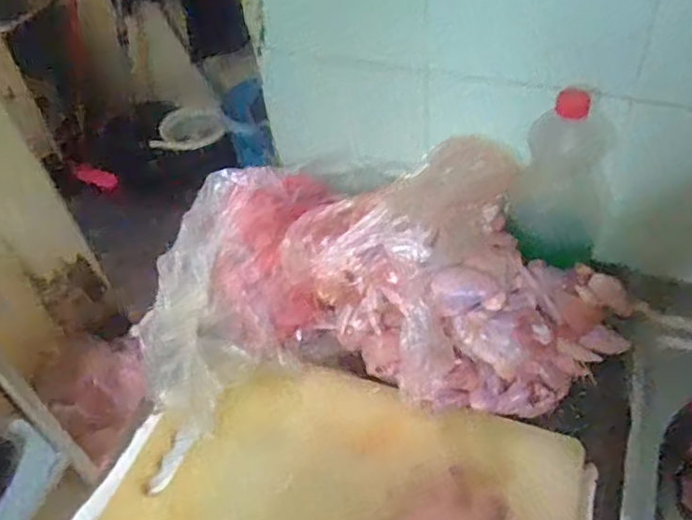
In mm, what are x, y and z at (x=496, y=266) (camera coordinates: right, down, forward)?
(155, 6, 660)

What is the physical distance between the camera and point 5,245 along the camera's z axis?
1.405 metres

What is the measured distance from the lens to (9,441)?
1202mm

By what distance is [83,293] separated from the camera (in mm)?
1582

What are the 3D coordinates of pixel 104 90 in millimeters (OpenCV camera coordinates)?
(-757, -533, 2063)

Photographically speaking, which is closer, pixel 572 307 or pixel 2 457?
pixel 572 307

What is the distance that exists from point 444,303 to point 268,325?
0.180 meters

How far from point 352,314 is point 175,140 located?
1.644 meters

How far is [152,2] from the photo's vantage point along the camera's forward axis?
1.962 m

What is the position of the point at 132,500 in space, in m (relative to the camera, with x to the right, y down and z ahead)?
(-0.196, 0.221, 0.609)

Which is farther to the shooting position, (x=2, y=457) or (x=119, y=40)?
(x=119, y=40)

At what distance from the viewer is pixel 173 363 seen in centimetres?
64.0

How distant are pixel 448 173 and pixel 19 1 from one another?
1.682 m

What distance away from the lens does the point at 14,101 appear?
1935 mm

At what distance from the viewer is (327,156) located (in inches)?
30.12

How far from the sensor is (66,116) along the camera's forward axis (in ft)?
6.665

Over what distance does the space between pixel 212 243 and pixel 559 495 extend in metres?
0.407

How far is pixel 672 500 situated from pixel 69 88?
1.953m

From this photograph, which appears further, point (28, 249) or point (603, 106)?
point (28, 249)

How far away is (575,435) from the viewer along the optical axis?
59.9 centimetres

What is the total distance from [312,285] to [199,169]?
1.616 metres

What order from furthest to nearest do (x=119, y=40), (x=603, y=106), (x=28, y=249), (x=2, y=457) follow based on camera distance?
(x=119, y=40)
(x=28, y=249)
(x=2, y=457)
(x=603, y=106)

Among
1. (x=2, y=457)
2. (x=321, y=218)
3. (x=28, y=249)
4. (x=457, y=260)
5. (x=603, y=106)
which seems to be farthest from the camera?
(x=28, y=249)
